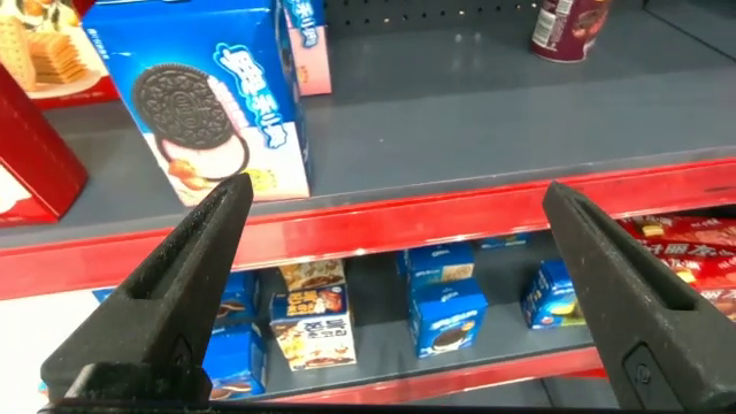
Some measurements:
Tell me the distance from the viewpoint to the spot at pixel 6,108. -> approximately 0.236 meters
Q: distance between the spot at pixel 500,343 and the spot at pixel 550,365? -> approximately 0.094 meters
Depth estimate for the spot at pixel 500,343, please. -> approximately 0.619 meters
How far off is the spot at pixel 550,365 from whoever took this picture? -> approximately 0.624 meters
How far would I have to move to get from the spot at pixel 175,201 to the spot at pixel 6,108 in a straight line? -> approximately 0.112 meters
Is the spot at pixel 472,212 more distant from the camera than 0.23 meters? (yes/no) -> yes
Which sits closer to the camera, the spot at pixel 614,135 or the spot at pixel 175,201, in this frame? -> the spot at pixel 175,201
